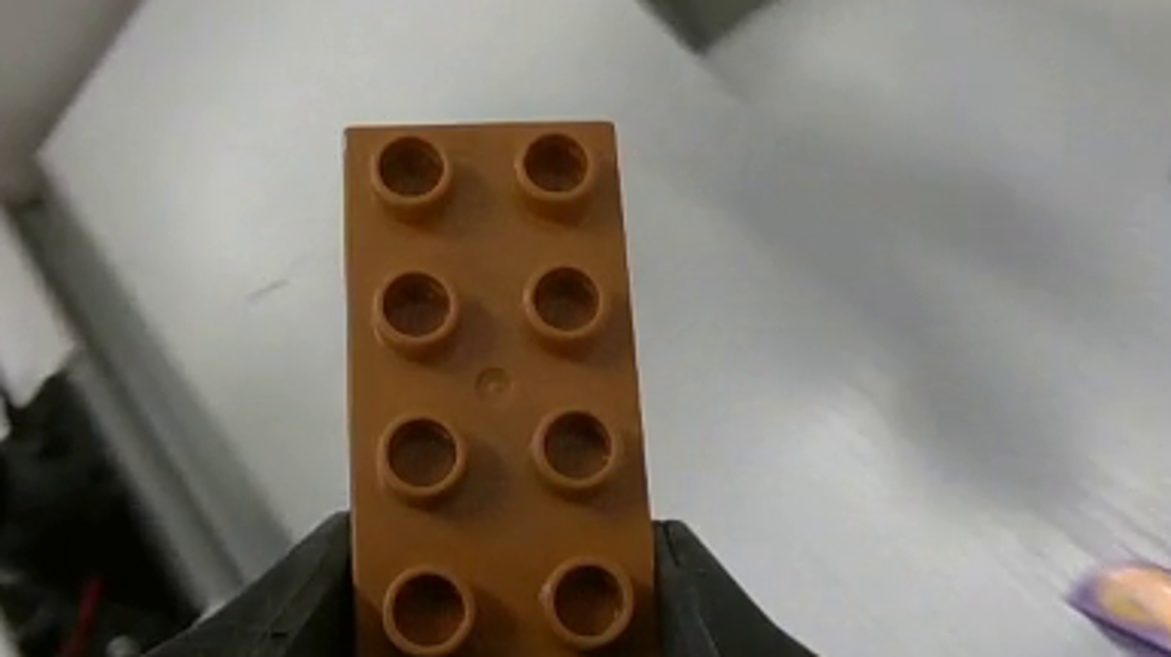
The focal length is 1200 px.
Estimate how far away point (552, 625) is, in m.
0.118
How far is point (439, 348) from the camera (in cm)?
12.6
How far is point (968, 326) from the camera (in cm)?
38.3
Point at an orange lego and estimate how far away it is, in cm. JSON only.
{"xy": [491, 351], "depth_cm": 12.9}
